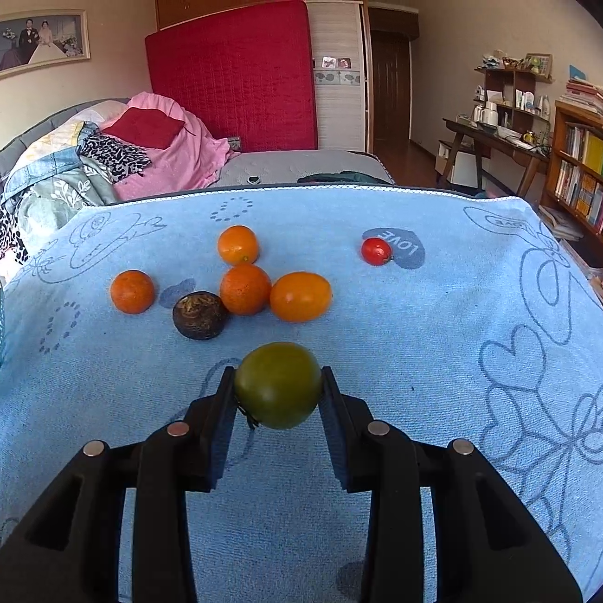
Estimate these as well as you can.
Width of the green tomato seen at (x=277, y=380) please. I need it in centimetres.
3.3cm.
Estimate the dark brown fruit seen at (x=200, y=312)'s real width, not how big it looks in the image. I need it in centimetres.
3.8cm.
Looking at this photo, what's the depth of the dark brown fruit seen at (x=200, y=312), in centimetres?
19.6cm.
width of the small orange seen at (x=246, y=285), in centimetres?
3.6cm.
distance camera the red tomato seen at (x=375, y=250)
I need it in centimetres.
23.3cm.
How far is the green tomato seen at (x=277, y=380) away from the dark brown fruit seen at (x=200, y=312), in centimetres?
11.3cm.
